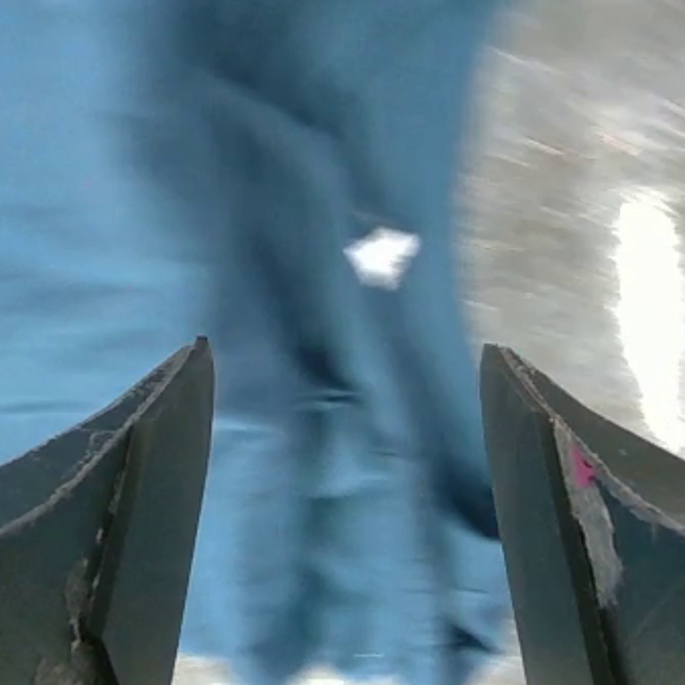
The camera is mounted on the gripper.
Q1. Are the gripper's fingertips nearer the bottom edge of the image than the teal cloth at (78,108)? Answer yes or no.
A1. Yes

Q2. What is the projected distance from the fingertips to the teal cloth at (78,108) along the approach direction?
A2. Around 4 in

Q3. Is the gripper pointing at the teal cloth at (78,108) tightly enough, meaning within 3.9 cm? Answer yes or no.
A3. No

